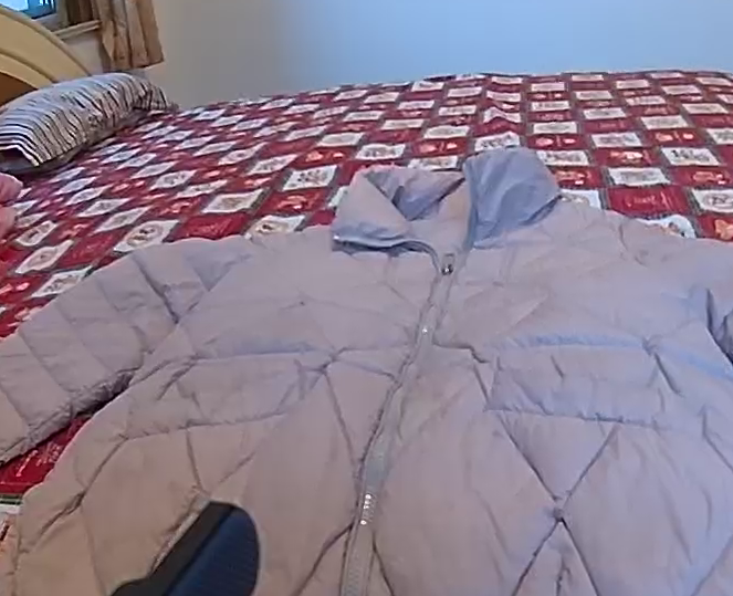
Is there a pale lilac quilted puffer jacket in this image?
Yes.
